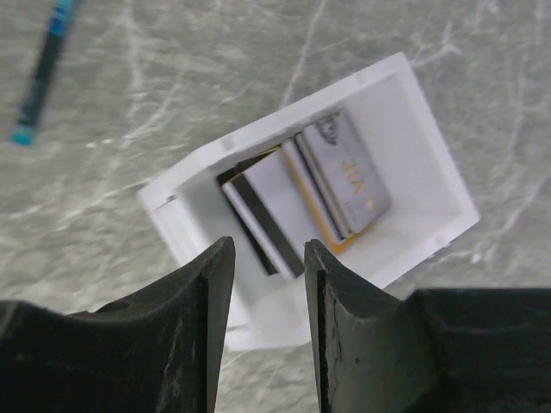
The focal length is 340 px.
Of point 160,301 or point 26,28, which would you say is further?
point 26,28

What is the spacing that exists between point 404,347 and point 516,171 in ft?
1.196

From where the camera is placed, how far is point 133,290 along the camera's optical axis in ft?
0.774

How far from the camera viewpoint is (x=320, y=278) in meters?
0.099

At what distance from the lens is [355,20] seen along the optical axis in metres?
0.286

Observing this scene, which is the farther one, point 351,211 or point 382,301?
point 351,211

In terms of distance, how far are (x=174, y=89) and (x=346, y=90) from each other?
5.01 inches

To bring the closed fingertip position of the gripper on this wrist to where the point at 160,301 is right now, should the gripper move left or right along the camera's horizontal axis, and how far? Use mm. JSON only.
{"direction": "left", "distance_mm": 26}

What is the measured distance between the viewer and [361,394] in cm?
6.1

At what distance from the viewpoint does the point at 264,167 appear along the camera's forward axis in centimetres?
24.5

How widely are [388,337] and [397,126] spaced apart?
0.680 feet

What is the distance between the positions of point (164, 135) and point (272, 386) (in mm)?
207

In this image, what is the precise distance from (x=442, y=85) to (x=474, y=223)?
15.3cm

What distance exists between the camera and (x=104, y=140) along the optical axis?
233 mm

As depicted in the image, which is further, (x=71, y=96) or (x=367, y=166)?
(x=367, y=166)

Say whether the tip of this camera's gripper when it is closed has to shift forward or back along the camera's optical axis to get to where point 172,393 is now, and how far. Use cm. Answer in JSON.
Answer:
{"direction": "back", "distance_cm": 7.8}

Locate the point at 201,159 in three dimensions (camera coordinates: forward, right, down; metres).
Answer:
(0.175, -0.041, -0.023)

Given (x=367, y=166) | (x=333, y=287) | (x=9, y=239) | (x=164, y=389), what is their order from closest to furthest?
(x=164, y=389) < (x=333, y=287) < (x=9, y=239) < (x=367, y=166)

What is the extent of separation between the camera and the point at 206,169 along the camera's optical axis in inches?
7.15

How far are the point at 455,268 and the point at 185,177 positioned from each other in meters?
0.255

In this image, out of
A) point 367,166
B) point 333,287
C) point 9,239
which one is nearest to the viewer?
point 333,287

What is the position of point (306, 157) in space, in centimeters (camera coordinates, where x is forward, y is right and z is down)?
(25.7, 1.8, -3.5)

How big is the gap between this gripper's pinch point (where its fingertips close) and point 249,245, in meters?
0.112

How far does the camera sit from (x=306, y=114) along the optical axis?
191 mm

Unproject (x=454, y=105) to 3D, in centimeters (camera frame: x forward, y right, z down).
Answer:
(31.1, 15.9, -9.1)

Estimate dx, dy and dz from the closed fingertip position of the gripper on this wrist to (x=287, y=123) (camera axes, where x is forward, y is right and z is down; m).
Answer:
(0.039, 0.006, -0.062)

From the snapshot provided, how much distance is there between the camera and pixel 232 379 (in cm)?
25.2
